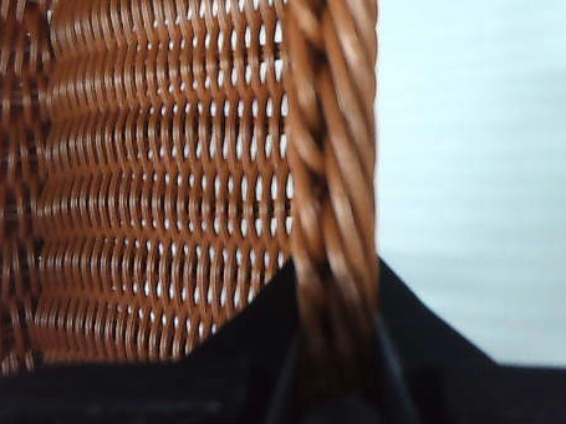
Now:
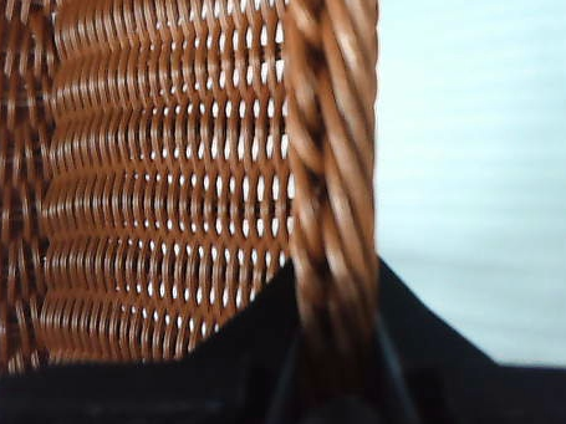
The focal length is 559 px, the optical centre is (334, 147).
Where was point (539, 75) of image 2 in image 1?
[424, 75]
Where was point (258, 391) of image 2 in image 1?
on the gripper
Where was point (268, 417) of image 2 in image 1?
on the gripper
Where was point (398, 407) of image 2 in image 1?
on the gripper
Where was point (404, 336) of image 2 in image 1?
on the gripper
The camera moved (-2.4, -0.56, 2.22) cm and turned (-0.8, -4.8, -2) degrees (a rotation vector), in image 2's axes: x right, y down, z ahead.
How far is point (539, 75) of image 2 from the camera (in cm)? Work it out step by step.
In image 1: (424, 75)
Lens distortion: small
Without the rotation = (424, 75) rotated by (0.8, 4.8, 2) degrees = (476, 70)
Disparity in x = 476 − 539 = -63 px
Pixels from centre = 476 − 334 = 142 px
Depth = (focal length × move right − pixels from centre × move ahead) / disparity = (559 × (-2.4) − 142 × 2.22) / (-63) = (-1341.6 − 315.24) / (-63) = -1656.84 / (-63) = 26.3 cm
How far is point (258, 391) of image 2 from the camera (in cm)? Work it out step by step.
In image 1: it moves with the camera, so can't triangulate
Estimated depth ≈ 6.1 cm
